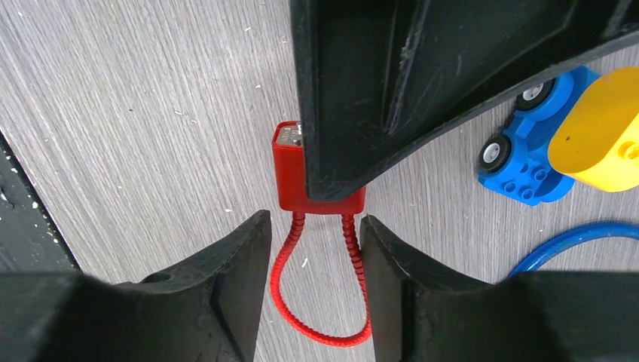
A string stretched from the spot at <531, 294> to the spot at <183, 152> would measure 9.1 inches.
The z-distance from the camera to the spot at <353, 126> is 3.5 inches.
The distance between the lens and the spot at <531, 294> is 1.3 inches.
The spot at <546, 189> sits 9.1 inches from the camera.
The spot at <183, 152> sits 9.0 inches from the camera.
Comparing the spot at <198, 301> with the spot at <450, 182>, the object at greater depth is the spot at <450, 182>.
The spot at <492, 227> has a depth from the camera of 10.7 inches.
